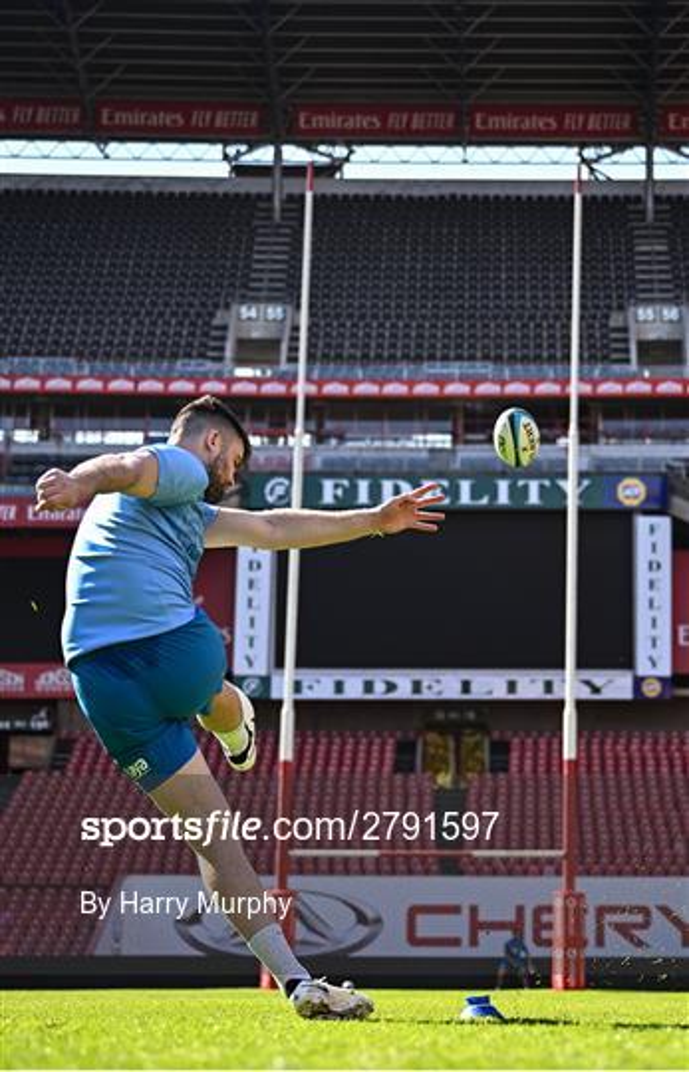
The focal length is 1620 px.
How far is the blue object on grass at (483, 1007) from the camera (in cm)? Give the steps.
Opposite edges: (460, 1015), (504, 1016)
Physical size ≈ 19.3 cm
Apparent size = sqrt((504 - 460)^2 + (1016 - 1015)^2) = 44 px
Depth = focal length * physical size / apparent size = 1620 * 19.3 / 44 = 710.6 cm
